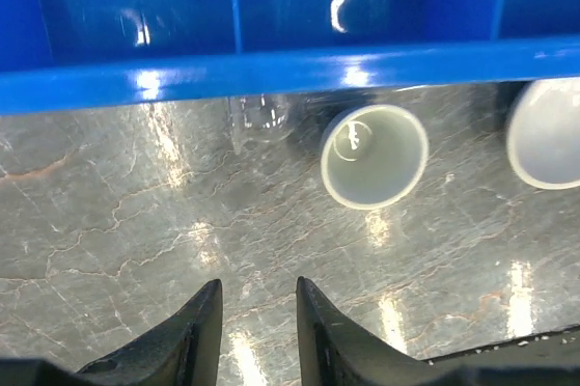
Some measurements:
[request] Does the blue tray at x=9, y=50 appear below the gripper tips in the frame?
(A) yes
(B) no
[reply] B
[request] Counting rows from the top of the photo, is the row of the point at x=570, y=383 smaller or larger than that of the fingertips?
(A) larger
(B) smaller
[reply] A
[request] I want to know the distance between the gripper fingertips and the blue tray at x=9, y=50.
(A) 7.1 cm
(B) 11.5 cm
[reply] B
